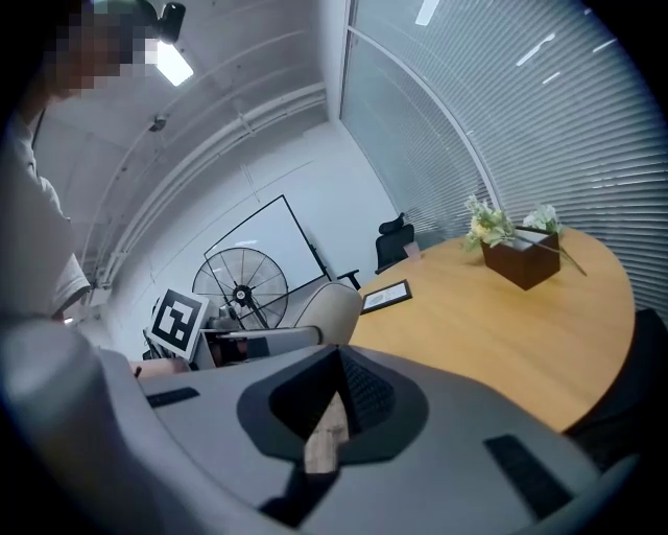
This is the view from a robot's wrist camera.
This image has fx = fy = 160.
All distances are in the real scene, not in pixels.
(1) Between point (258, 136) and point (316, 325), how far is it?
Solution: ~102 inches
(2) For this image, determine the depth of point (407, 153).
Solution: ~38 inches
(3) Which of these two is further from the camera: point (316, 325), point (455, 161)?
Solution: Point (455, 161)
